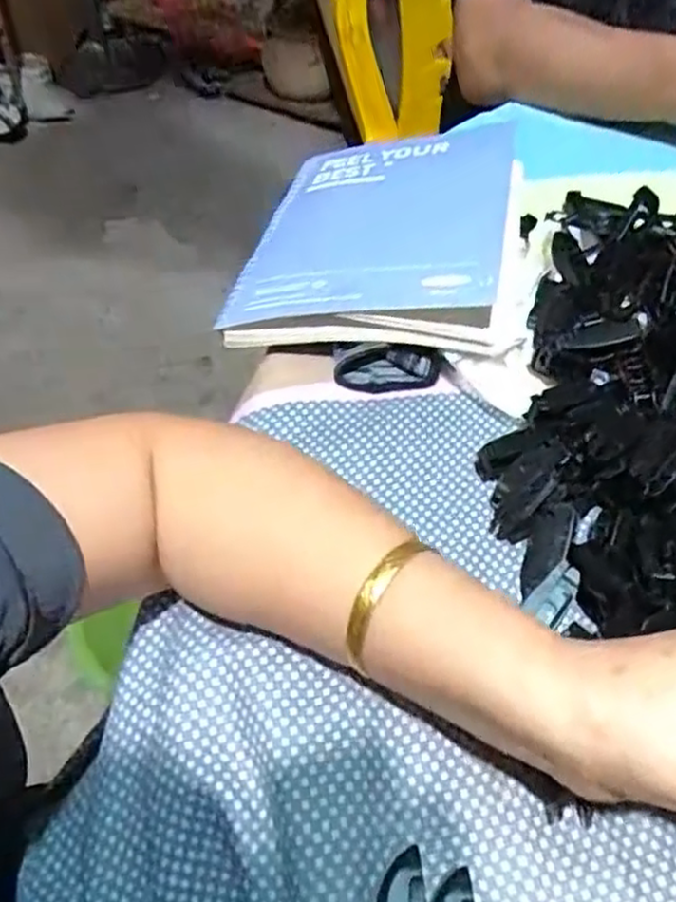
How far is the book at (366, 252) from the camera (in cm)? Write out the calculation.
Edges: (214, 326), (517, 326)
True size ≈ 20.7 cm
Size in the image = 517 - 214 = 303 px
Focal length ≈ 730 px
Depth = focal length × true size / size in the image = 730 × 20.7 / 303 = 49.9 cm
